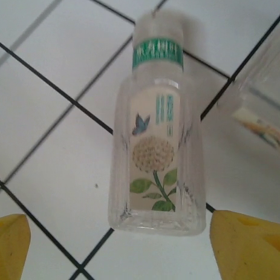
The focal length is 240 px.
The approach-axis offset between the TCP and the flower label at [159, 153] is 5 cm.
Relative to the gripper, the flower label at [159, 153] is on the right.
